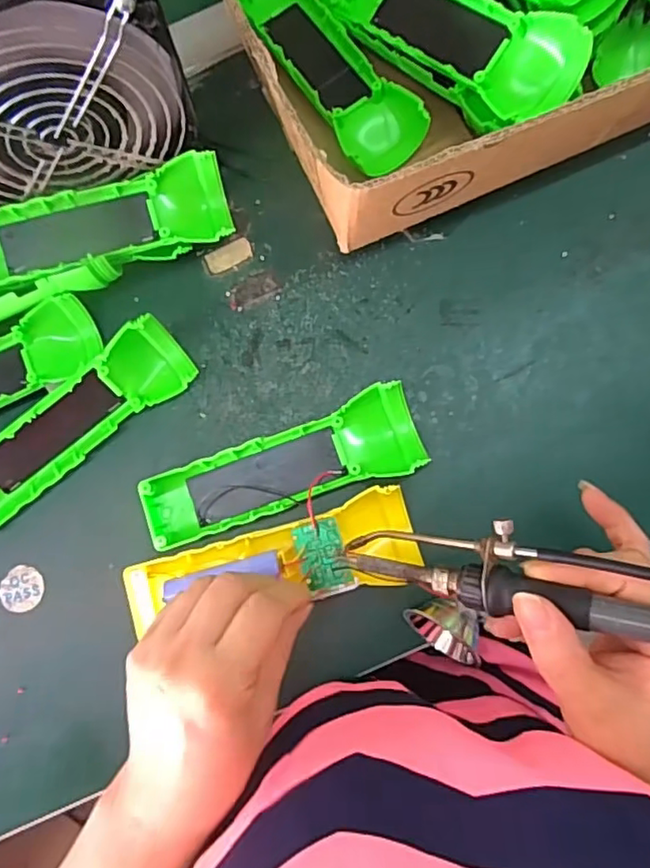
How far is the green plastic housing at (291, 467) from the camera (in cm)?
34.9
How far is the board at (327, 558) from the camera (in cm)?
32.4
